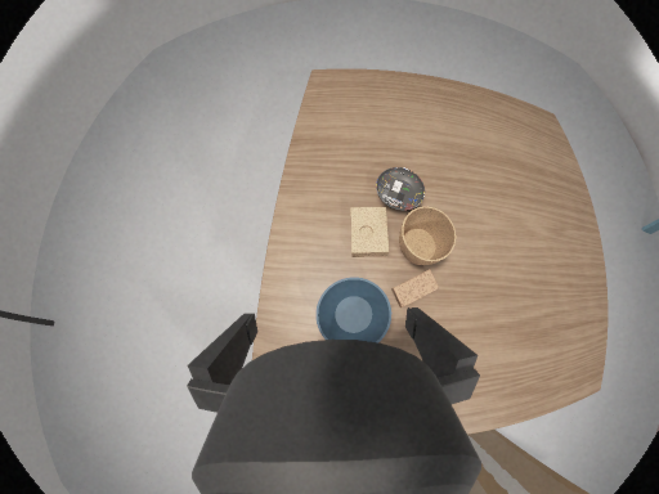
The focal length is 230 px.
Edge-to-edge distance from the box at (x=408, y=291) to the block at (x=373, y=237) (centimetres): 5cm
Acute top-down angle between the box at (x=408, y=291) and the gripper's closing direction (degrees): 21°
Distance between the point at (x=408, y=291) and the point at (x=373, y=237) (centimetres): 10cm
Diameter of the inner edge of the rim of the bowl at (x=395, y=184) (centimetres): 8cm
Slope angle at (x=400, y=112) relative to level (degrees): 0°
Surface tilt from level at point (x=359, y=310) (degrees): 0°
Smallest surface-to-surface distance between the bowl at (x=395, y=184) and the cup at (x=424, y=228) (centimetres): 2cm
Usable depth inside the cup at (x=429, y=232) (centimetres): 6cm
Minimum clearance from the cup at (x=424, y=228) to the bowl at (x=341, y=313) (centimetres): 6cm
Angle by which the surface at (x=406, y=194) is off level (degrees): 1°
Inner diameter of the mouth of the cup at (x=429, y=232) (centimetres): 8cm
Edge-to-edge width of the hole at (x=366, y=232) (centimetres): 2cm
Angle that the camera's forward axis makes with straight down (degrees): 18°
